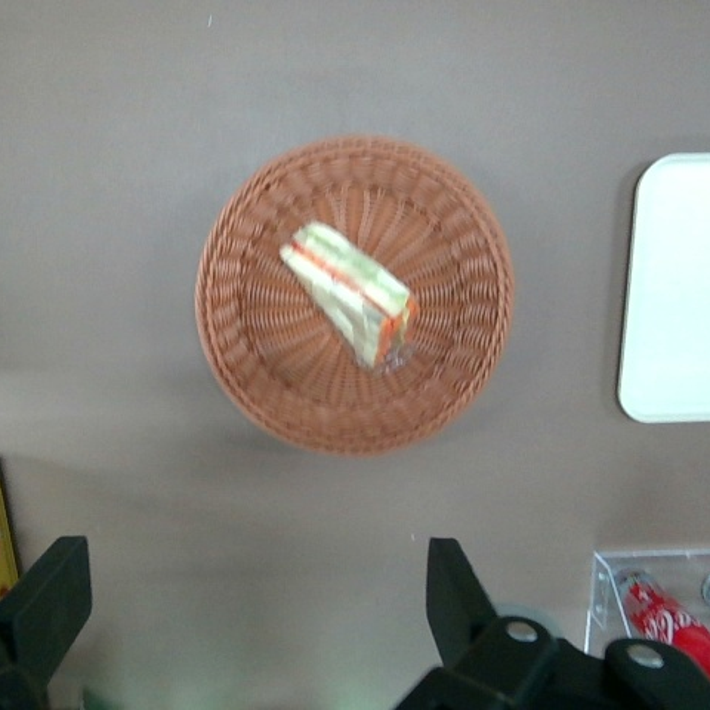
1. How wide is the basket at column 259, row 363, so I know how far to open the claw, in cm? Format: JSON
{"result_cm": 28.9}
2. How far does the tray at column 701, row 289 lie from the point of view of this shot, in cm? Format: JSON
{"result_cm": 57.2}
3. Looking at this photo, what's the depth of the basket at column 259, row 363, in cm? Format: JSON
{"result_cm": 57.7}
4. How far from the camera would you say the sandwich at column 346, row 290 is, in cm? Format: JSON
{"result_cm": 48.0}
